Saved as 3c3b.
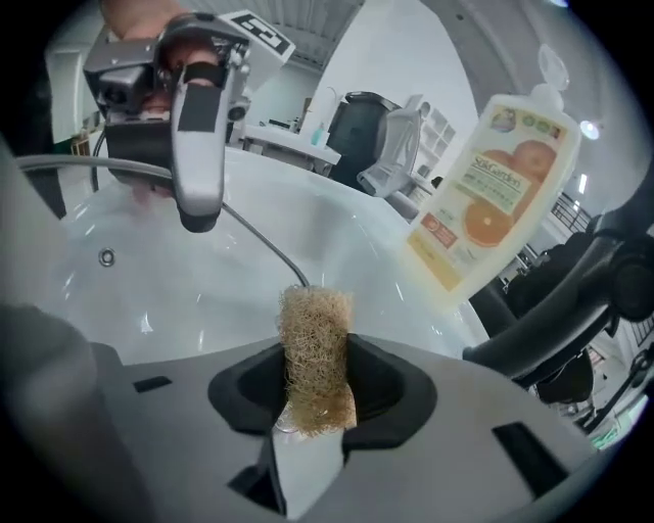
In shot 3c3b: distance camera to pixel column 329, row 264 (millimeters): 233
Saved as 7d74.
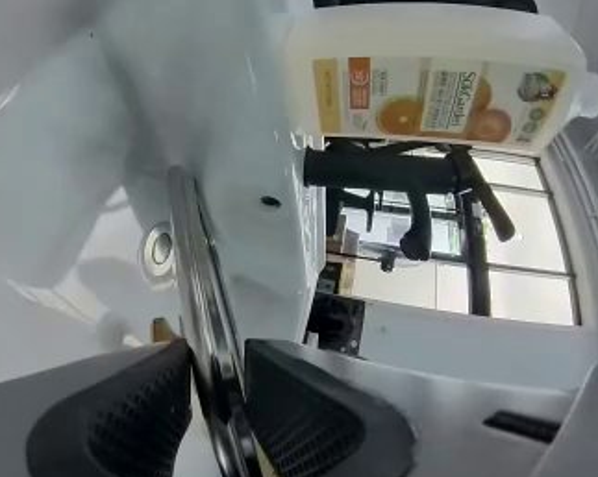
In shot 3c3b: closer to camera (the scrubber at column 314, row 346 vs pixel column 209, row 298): scrubber at column 314, row 346
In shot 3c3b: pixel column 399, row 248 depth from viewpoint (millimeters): 162
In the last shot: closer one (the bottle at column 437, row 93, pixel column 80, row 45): pixel column 80, row 45
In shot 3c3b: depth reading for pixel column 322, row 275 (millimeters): 227
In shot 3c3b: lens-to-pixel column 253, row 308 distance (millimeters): 162
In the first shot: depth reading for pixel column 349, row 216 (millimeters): 225
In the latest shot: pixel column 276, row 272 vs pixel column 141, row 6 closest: pixel column 141, row 6
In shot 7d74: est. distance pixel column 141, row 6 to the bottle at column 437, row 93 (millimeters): 197
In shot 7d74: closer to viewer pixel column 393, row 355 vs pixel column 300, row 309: pixel column 300, row 309
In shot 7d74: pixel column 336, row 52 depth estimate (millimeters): 162
